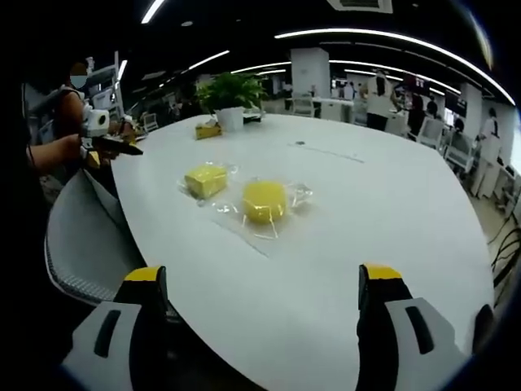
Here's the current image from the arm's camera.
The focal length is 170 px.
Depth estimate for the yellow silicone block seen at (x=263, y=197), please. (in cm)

28.1

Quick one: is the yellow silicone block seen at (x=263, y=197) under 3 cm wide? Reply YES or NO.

NO.

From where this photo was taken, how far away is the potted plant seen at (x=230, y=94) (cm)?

73.1

